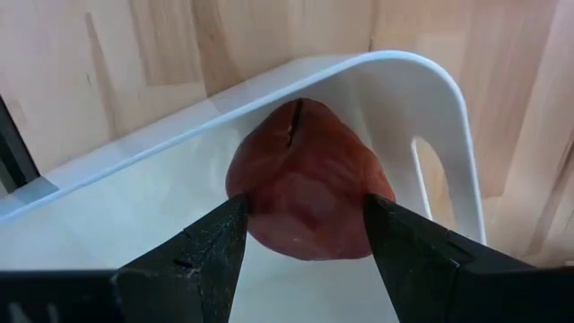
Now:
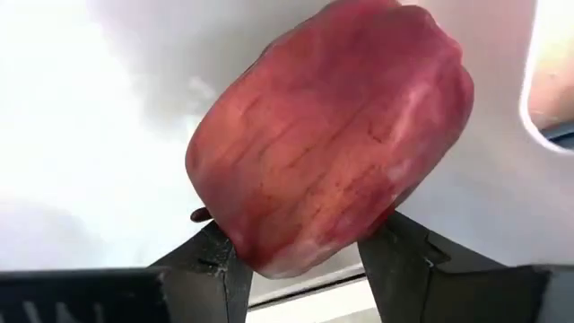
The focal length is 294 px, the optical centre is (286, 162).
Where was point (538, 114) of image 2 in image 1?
hidden
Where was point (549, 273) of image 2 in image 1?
on the gripper
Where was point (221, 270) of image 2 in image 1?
on the gripper
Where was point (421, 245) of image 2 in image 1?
on the gripper
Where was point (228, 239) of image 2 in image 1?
on the gripper
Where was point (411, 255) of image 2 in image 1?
on the gripper
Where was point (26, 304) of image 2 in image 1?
on the gripper
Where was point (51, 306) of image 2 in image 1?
on the gripper
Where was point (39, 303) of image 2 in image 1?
on the gripper
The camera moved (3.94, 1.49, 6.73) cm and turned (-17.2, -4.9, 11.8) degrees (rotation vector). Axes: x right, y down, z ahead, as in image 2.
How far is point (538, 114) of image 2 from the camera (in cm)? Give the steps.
In image 1: hidden, so can't triangulate
Depth by eye ≈ 14.8 cm
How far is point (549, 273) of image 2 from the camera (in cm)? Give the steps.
In image 1: it moves with the camera, so can't triangulate
Depth by eye ≈ 3.8 cm
